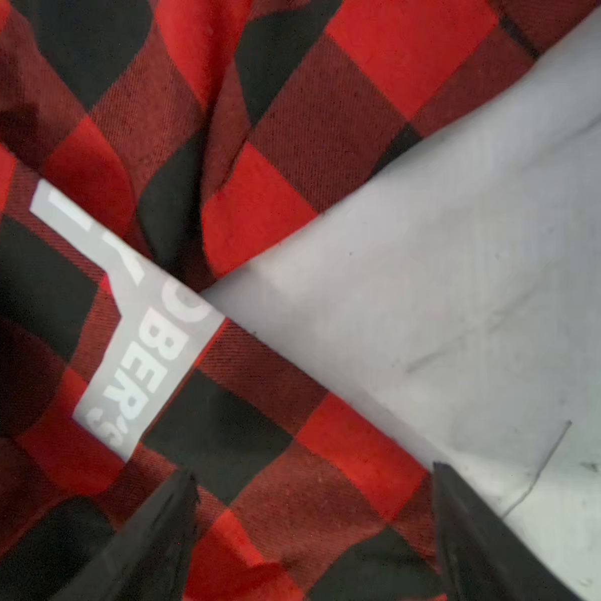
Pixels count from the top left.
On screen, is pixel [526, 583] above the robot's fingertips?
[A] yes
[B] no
[B] no

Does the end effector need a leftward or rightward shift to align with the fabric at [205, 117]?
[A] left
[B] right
[A] left

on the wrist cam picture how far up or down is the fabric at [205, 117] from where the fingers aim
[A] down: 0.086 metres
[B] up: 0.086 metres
[B] up: 0.086 metres

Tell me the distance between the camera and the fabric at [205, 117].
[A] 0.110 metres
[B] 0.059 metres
[A] 0.110 metres

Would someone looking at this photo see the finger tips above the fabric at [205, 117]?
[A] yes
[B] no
[B] no

